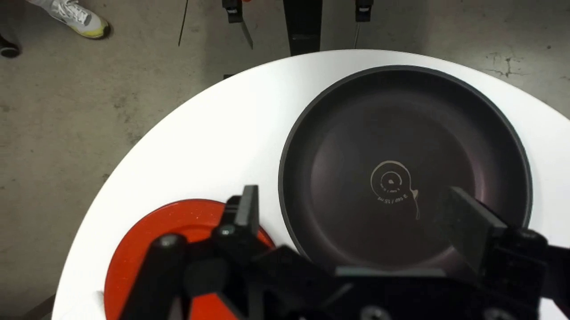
**Question:** For this image, determine the depth of point [520, 276]. Answer in m.
**Answer:** 0.09 metres

**Question:** How far is point [177, 41] from point [449, 119]? Answer in m.
**Answer:** 1.21 metres

**Question:** What's the range from the camera to point [368, 231]? Answer in m.
**Answer:** 0.46 metres

**Question:** How far is point [179, 258] from me, looking through this camera? Answer in m.
**Answer:** 0.10 metres

**Question:** What depth does the camera see point [449, 119] at? Answer in m.
**Answer:** 0.46 metres

**Question:** Point [214, 263] and point [177, 41]: how much farther off is the second one? Answer in m.
**Answer:** 1.25 metres

**Question:** So how far away from us is point [127, 265] in this picture? Answer in m.
**Answer:** 0.47 metres

**Question:** Using depth, how far is point [127, 265] from point [368, 231]? Answer in m.
**Answer:** 0.35 metres

